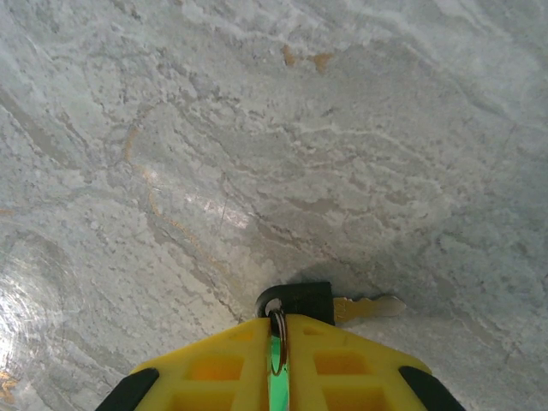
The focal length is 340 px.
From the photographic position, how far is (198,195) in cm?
9.3

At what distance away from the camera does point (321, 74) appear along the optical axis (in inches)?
3.06

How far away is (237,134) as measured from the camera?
8.6cm

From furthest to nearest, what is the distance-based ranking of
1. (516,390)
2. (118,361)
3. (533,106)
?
(118,361)
(516,390)
(533,106)

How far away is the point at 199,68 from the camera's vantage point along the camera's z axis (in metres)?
0.083

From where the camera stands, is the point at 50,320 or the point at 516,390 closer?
the point at 516,390

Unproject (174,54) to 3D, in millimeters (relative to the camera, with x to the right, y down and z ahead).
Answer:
(-25, -38, 83)

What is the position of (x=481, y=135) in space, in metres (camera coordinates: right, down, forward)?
(0.047, -0.016, 0.075)

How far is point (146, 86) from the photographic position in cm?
8.7

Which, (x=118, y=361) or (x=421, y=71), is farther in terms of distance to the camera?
(x=118, y=361)

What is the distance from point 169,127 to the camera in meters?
0.089

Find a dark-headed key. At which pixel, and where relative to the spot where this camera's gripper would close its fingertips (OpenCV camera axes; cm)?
[301, 301], offset (0.6, -0.9, 0.0)

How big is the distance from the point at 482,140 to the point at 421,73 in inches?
0.81

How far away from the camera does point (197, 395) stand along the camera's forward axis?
0.059 m

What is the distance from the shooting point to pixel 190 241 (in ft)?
0.320

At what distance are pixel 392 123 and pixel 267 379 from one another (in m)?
0.061

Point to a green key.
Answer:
(276, 367)

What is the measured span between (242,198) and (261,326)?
33 mm
